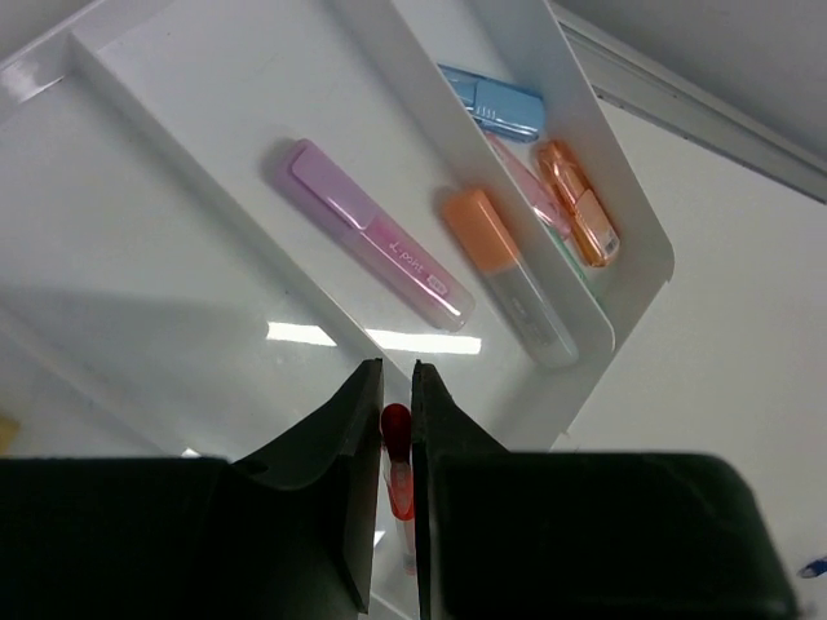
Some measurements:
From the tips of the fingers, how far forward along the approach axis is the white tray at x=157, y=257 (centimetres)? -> 6 centimetres
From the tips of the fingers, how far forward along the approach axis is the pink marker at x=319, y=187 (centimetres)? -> 10 centimetres
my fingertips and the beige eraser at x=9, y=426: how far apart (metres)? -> 0.14 metres
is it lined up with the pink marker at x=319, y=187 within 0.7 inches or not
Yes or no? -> No
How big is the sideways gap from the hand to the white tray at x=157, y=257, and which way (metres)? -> 0.09 metres left
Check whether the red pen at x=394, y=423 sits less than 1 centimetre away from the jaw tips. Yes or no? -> No
